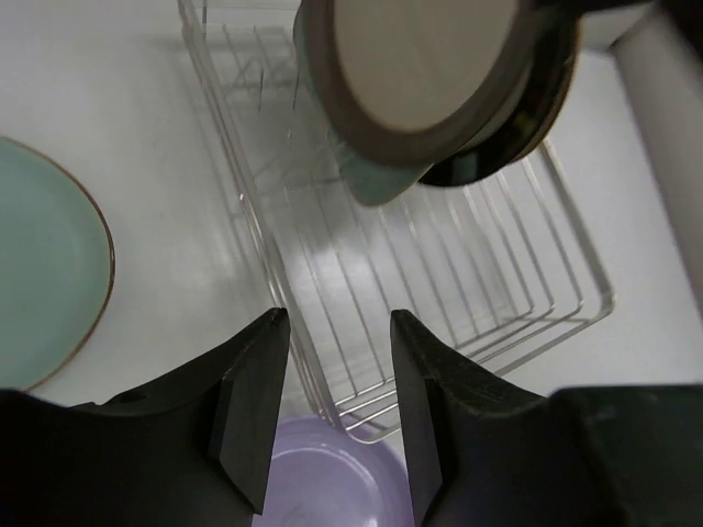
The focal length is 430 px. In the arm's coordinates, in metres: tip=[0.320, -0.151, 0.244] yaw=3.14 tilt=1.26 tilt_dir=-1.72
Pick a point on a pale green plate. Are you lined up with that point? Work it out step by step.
Pale green plate: at (44, 276)
Where the gripper would land, going straight down: (231, 376)
Offset right in the image: about -0.139 m
Offset up in the image: about 0.065 m
Image right, in the arm's axes = (cos(yaw), sin(yaw)) = (cos(3.14), sin(3.14)) = (-1.000, 0.002)
Image up, in the arm's axes = (-sin(yaw), cos(yaw)) = (-0.002, -1.000)
Move = offset right * image right + offset up * image up = -0.139 * (-1.000, 0.002) + 0.065 * (-0.002, -1.000) = (0.139, -0.065) m
Goal = tip + move = (0.320, -0.151) + (0.139, -0.065) = (0.459, -0.216) m
Length of the move = sqrt(0.139^2 + (-0.065)^2) = 0.153 m
Lined up (within 0.02 m)? 0.153 >= 0.02, so no
